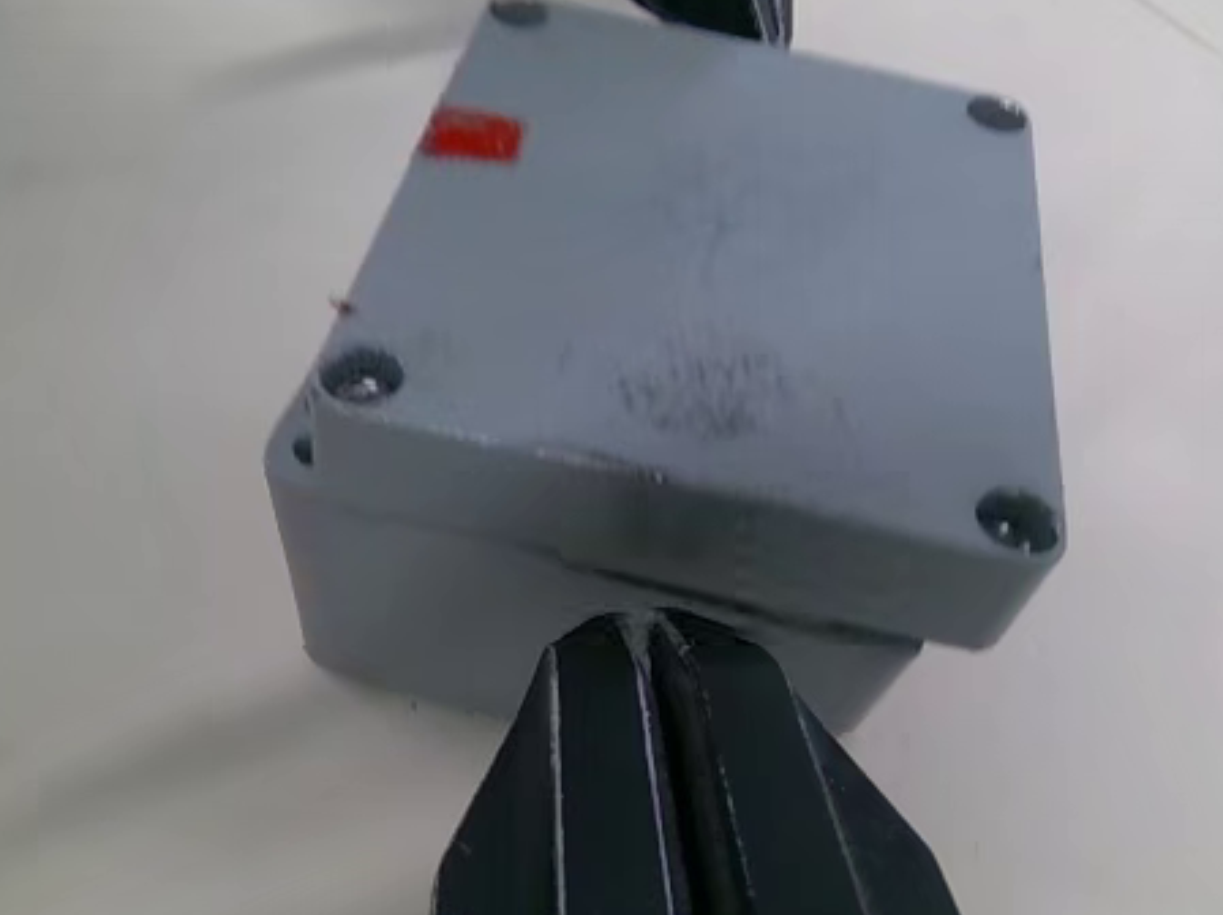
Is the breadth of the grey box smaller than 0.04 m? No.
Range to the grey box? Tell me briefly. Roughly 0.101 m from the viewpoint.
